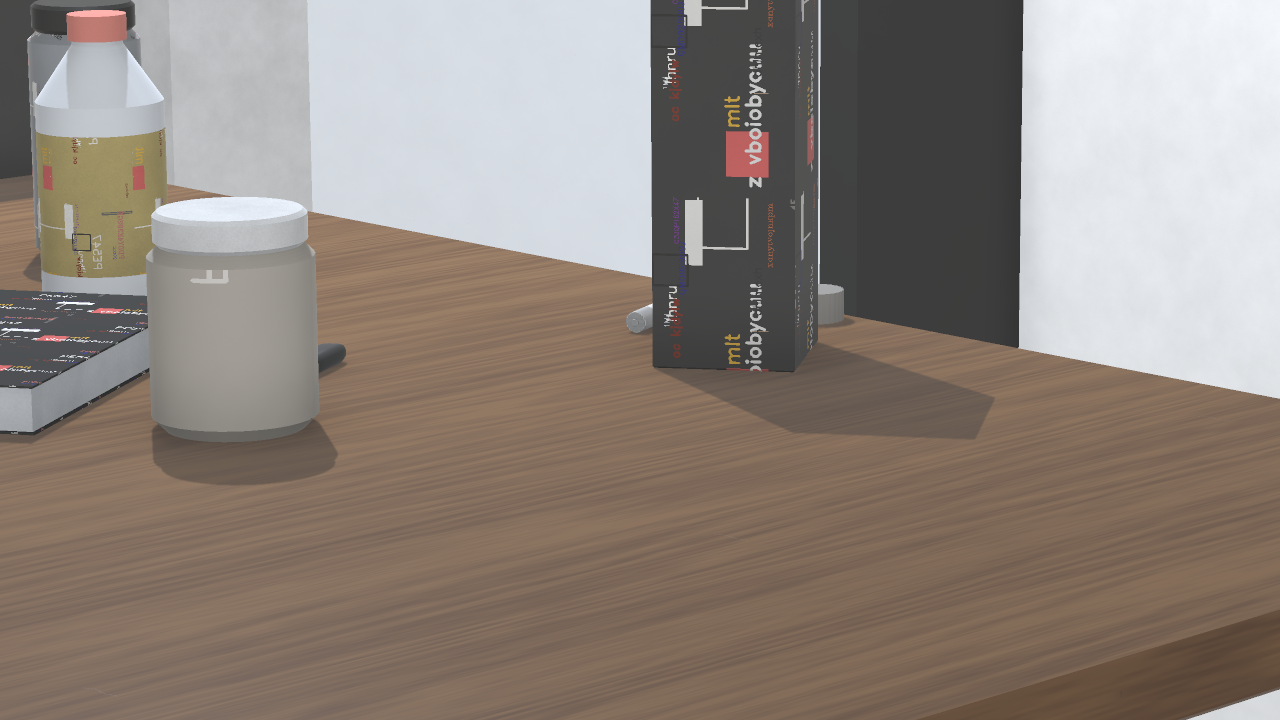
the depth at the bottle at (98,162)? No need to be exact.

1.9m from the camera.

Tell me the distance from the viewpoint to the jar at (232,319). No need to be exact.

The jar at (232,319) sits about 1.6m away.

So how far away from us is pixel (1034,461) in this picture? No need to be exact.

Its depth is about 1.6m.

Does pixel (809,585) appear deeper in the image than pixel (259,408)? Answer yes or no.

no

